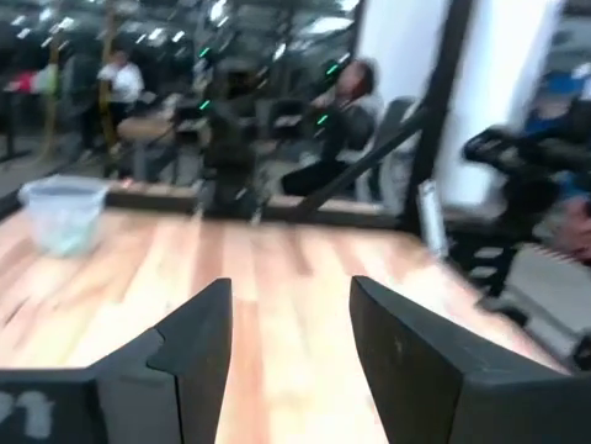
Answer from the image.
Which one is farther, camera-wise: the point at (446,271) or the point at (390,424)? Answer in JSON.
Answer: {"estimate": "point at (446,271)"}
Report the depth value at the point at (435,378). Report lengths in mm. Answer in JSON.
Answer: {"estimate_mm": 67}
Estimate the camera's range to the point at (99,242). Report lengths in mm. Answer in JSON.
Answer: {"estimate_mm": 576}
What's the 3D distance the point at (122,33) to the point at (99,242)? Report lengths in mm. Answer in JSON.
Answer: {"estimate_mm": 3839}
